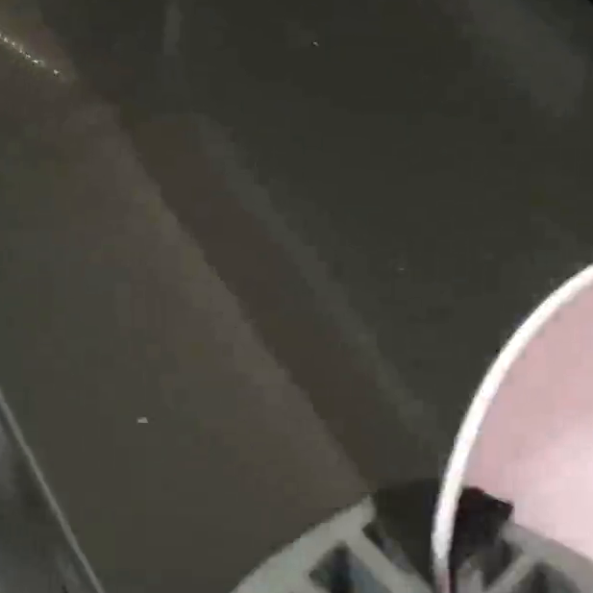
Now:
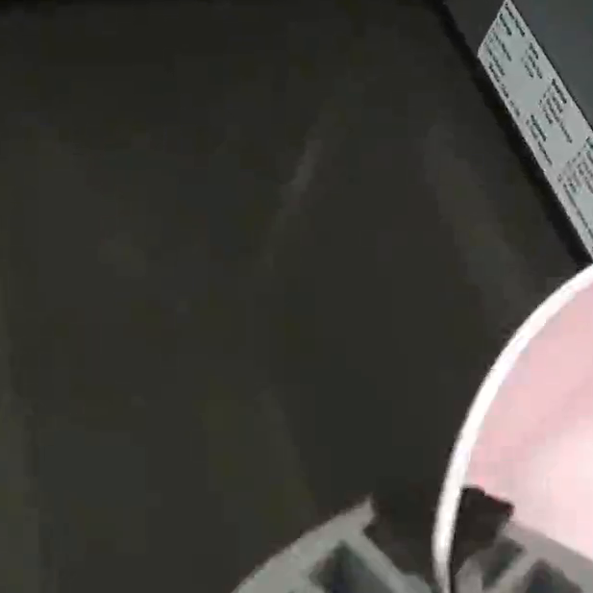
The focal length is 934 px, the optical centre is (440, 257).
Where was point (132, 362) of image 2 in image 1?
out of view
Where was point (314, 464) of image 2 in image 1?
out of view
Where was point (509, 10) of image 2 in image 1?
out of view
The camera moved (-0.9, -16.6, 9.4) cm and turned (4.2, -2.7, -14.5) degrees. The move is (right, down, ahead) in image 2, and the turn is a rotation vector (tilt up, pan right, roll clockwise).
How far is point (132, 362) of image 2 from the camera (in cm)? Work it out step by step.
In image 1: out of view, so can't triangulate
Estimated depth ≈ 24.2 cm
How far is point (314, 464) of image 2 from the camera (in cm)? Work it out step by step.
In image 1: out of view, so can't triangulate
Estimated depth ≈ 24.4 cm
